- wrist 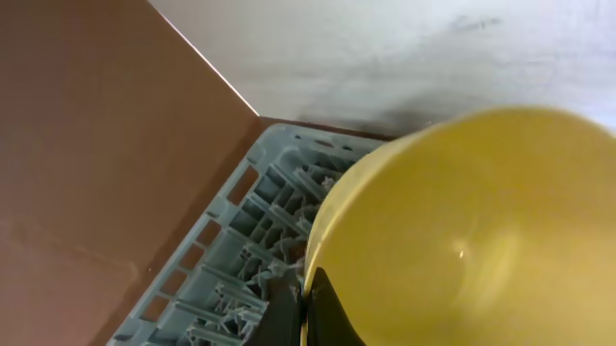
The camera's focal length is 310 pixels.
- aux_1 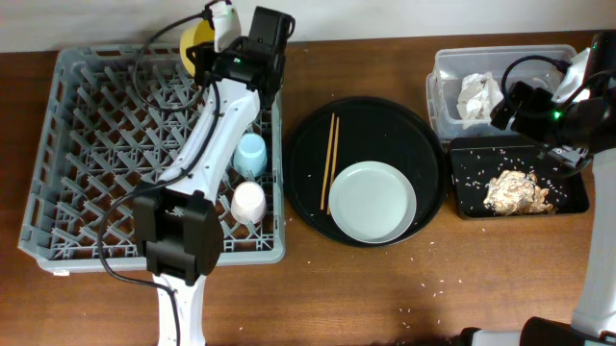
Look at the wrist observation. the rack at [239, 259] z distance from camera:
0.467m
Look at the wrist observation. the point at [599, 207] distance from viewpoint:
0.128m
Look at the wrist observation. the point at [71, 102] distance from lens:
0.500m
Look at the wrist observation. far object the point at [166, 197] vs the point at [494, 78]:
The point at [166, 197]
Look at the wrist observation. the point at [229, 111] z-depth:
0.678m
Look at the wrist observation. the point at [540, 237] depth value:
0.144m
